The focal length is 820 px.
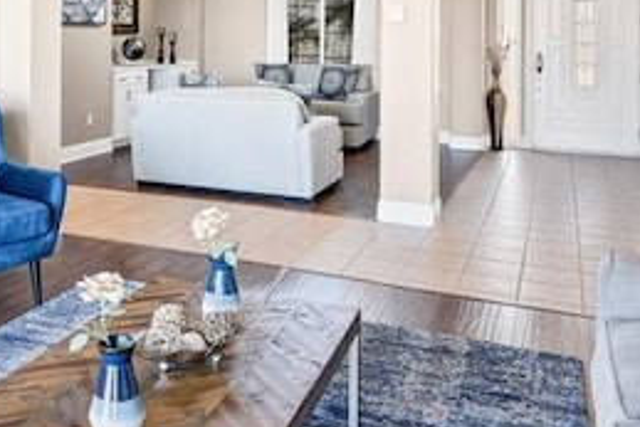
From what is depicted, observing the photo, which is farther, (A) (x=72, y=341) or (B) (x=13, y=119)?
(B) (x=13, y=119)

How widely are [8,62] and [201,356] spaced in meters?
3.24

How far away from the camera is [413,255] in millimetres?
5088

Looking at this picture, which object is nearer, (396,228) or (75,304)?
(75,304)

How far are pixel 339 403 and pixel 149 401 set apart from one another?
3.80 feet

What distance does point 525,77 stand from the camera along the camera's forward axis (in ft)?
32.2

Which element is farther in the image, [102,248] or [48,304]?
[102,248]

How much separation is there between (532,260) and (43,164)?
2.99 meters

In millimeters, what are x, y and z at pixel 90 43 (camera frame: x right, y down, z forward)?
(-2479, -1832, 8466)

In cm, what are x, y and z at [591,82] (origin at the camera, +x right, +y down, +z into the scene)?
(291, -148, 957)

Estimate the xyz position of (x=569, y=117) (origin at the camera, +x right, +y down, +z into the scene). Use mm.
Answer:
(2700, -1117, 9713)

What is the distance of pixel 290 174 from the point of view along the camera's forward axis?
20.9 feet

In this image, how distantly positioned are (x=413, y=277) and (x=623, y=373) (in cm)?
242

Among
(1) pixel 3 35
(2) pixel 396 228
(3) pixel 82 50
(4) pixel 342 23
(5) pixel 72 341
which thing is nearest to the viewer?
(5) pixel 72 341

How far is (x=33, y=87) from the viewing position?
15.6ft

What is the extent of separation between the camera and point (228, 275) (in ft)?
8.10

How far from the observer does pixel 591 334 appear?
3905 mm

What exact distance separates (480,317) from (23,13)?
302 cm

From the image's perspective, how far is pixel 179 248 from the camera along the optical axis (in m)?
4.98

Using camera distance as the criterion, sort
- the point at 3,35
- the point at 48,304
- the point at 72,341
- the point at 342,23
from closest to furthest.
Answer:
the point at 72,341
the point at 48,304
the point at 3,35
the point at 342,23

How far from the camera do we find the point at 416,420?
290 centimetres

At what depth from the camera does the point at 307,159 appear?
6.32 metres

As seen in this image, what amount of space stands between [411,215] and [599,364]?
3371 millimetres
